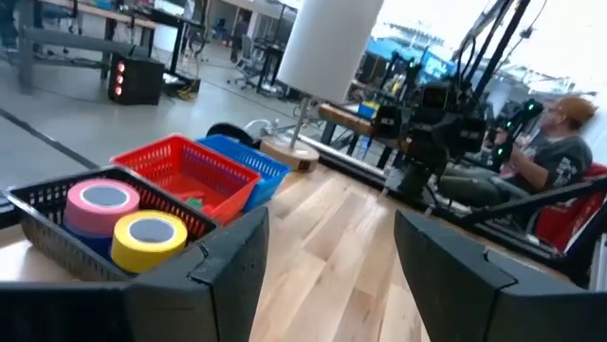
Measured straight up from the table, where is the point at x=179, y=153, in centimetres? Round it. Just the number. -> 5
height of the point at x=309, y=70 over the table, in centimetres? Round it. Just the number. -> 21
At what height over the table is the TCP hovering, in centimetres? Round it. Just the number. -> 19
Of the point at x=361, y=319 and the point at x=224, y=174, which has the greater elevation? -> point at x=224, y=174
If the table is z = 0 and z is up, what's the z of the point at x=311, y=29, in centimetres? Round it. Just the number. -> 28
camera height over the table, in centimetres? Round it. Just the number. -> 24
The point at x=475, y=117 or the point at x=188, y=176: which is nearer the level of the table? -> point at x=188, y=176
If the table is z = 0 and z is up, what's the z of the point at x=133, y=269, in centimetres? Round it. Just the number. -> 4
